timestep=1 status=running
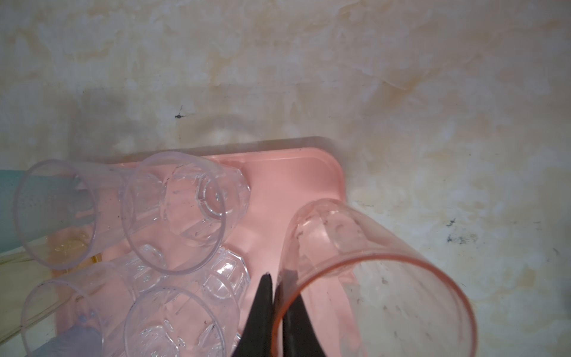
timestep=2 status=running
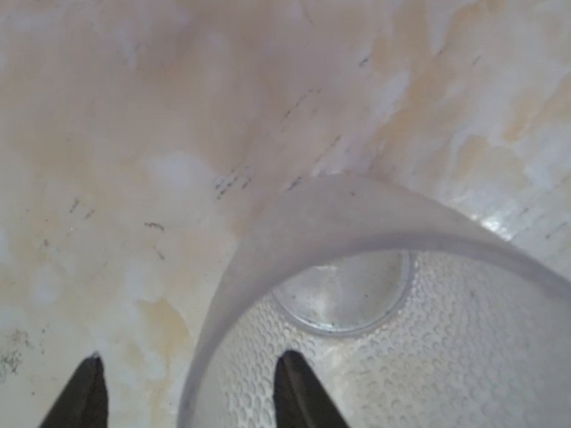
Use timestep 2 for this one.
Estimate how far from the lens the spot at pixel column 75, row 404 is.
Roughly 8.0 cm from the viewpoint.
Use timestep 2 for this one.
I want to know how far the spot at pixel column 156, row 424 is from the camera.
It's about 17.7 cm away.
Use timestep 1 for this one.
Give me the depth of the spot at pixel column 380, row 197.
20.7 cm or so.
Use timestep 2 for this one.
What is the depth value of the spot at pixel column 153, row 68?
Depth: 13.9 cm.
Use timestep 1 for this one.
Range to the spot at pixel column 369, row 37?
Roughly 20.5 cm from the viewpoint.
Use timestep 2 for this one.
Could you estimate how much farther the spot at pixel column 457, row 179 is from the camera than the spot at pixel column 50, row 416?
The spot at pixel column 457, row 179 is 7.6 cm farther back.
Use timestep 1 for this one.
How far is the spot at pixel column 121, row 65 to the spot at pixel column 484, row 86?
They're about 40.1 cm apart.
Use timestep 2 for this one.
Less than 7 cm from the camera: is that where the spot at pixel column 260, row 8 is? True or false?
false
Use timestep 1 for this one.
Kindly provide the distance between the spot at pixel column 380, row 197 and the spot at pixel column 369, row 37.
~15.5 cm
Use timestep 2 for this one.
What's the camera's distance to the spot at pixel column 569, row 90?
It's roughly 14.6 cm from the lens.
